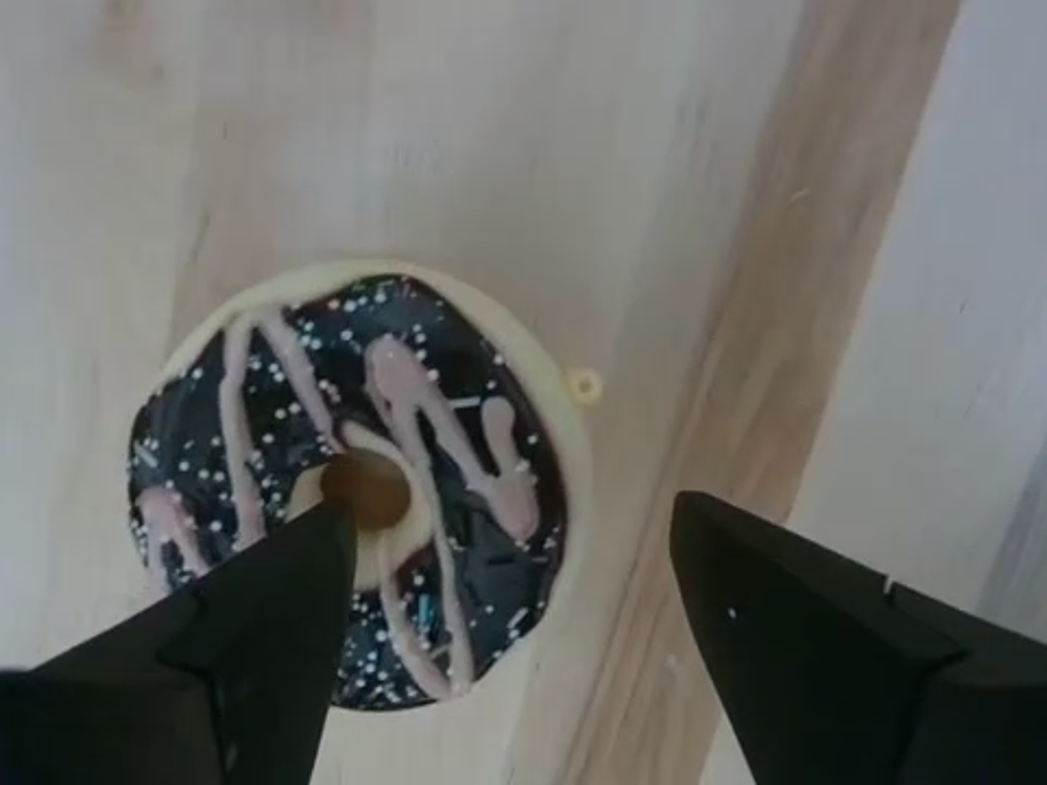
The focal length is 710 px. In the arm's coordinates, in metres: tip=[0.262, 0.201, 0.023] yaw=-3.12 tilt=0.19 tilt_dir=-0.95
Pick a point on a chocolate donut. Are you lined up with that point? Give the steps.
Chocolate donut: at (467, 498)
Going straight down, the gripper lands at: (524, 516)
Offset right in the picture ~ -0.009 m
Offset up in the picture ~ 0.003 m
Picture right, in the arm's axes = (cos(yaw), sin(yaw)) = (cos(-3.12), sin(-3.12)) = (-1.000, -0.022)
Picture up, in the arm's axes = (-sin(yaw), cos(yaw)) = (0.022, -1.000)
Move = offset right * picture right + offset up * picture up = -0.009 * (-1.000, -0.022) + 0.003 * (0.022, -1.000) = (0.009, -0.003) m
Target = tip + move = (0.262, 0.201) + (0.009, -0.003) = (0.271, 0.198) m
Distance to move = sqrt(0.009**2 + (-0.003)**2) = 0.009 m
Lined up (within 0.02 m)? 0.009 < 0.02, so yes
